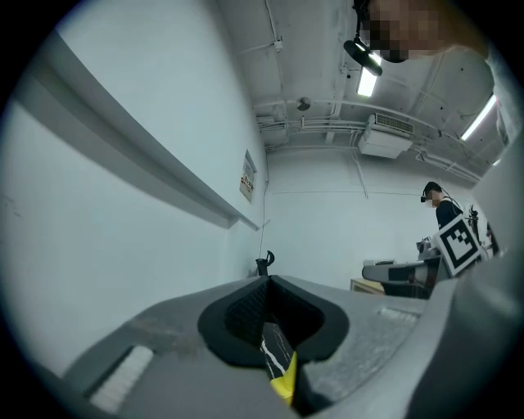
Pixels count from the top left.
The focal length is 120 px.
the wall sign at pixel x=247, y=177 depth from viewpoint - 147.1 cm
